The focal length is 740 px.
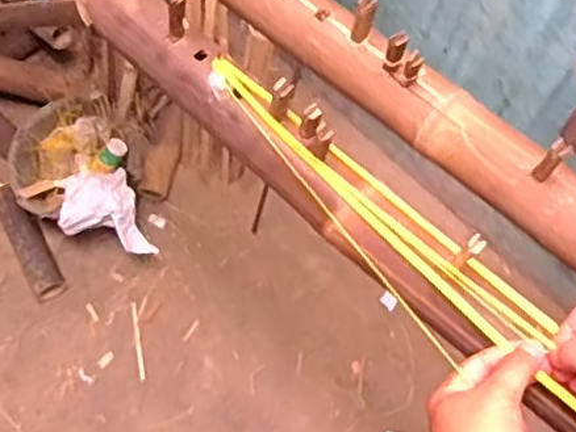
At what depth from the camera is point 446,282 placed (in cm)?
59.9

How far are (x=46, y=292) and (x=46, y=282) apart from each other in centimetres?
1.8

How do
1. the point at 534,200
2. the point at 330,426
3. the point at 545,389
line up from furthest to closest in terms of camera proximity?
the point at 330,426
the point at 534,200
the point at 545,389

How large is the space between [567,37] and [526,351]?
1.900ft

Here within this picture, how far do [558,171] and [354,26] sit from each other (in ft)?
0.698

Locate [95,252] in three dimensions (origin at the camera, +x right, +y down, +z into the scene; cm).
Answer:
(-39.6, 7.5, 150.2)

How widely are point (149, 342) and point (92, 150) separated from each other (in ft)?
1.321

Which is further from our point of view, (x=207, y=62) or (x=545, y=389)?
(x=207, y=62)

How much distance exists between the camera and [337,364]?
144.8 centimetres

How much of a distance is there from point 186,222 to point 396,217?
97.3cm

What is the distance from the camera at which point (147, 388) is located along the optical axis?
4.624 ft

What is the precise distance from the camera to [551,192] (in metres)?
0.644

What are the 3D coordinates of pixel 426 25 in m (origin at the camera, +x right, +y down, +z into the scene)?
(0.219, -0.306, 1.193)

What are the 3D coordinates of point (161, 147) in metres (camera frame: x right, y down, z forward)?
(-0.270, -0.145, 1.549)

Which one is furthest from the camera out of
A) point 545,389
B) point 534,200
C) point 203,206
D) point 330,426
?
point 203,206

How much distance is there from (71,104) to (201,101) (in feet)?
2.873

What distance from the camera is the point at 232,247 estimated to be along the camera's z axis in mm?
1536

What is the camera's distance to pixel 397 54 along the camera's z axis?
2.092 feet

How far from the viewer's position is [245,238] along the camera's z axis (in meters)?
1.541

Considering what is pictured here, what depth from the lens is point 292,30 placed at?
0.702 meters

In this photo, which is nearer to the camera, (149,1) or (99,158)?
(149,1)

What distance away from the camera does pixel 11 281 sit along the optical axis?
1.497 m

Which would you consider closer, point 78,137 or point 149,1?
point 149,1
